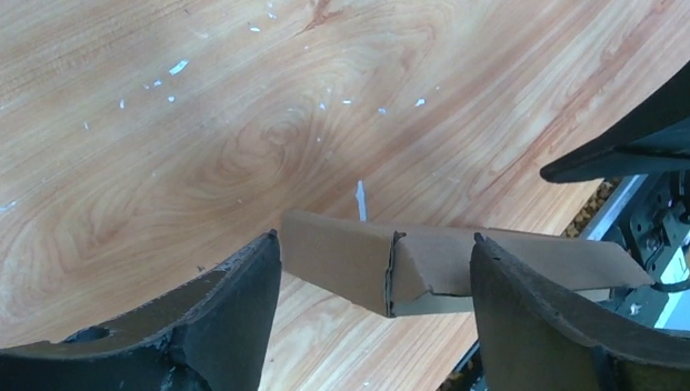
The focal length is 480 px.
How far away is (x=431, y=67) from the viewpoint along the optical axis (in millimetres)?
265

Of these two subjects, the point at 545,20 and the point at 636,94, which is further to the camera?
the point at 636,94

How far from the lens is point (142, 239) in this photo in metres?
0.192

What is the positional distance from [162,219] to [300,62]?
0.304 feet

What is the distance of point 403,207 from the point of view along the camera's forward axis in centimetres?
25.5

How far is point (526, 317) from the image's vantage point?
0.093m

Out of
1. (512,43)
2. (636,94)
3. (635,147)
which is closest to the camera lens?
(635,147)

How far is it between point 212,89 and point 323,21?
6.5cm

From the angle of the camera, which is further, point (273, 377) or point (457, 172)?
point (457, 172)

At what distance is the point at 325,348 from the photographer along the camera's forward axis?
232mm

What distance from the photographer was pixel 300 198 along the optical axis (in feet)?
0.740

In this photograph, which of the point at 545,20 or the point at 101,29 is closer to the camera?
the point at 101,29

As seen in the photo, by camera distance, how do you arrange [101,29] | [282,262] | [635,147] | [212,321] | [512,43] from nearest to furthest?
[212,321] → [635,147] → [101,29] → [282,262] → [512,43]

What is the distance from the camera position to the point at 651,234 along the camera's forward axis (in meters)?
0.376

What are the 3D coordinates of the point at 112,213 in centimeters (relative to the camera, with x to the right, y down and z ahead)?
(-8.7, 0.7, 18.7)

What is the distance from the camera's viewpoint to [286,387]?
0.222m

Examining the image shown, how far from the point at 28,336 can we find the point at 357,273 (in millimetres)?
116

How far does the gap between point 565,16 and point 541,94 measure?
6.6 centimetres

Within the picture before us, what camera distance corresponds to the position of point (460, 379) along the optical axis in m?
0.282

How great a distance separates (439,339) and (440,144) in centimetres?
11.0

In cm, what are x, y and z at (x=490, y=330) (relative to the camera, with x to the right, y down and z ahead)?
(3.7, 3.5, 12.1)

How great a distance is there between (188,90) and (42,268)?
84 mm

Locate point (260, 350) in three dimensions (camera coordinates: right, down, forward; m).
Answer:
(-0.022, 0.040, 0.126)
